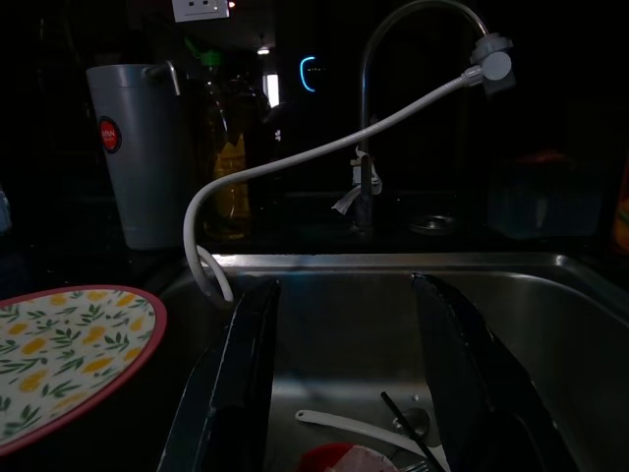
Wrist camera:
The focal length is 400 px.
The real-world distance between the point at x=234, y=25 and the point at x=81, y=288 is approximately 0.435 metres.
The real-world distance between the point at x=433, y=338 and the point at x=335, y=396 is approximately 0.553 metres.
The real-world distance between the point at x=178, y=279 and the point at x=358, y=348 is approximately 0.276 metres.
